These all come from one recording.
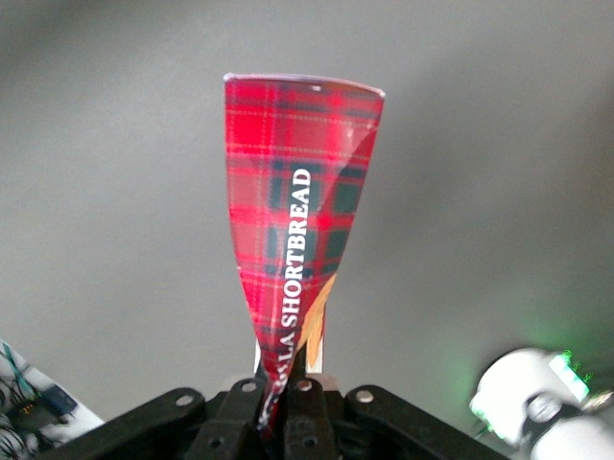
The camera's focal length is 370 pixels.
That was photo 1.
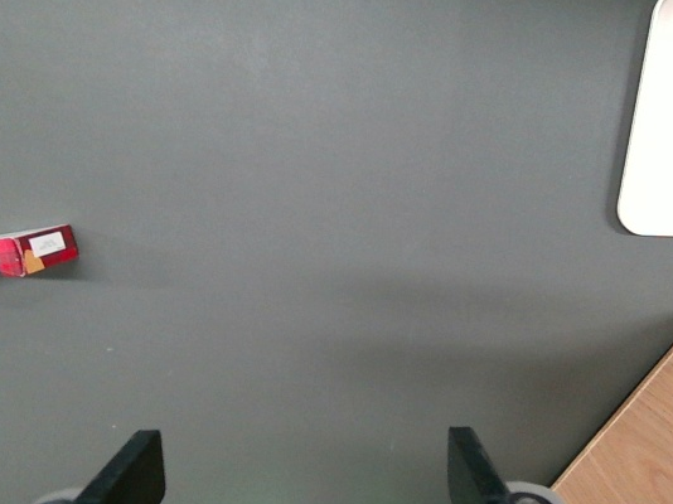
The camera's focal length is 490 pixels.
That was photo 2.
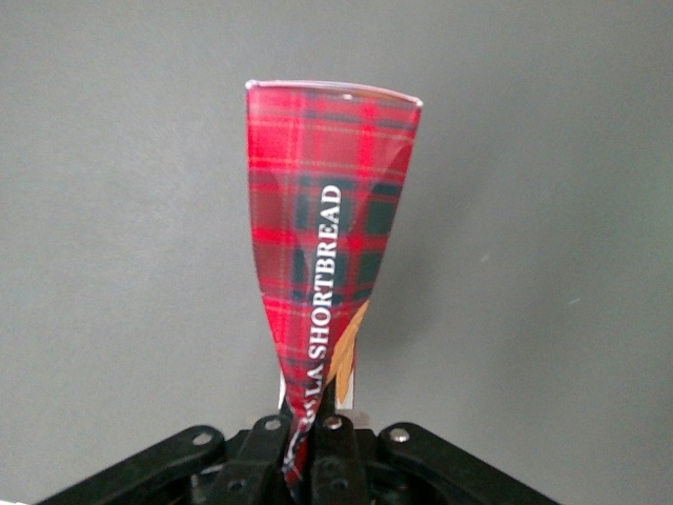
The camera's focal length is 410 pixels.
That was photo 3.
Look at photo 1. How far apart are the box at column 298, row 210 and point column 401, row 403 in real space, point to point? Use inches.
~2.4 inches
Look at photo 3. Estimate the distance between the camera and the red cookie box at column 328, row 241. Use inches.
~4.2 inches
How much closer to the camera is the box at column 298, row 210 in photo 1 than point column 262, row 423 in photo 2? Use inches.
21.0 inches
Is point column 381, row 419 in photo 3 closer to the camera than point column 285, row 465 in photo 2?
yes
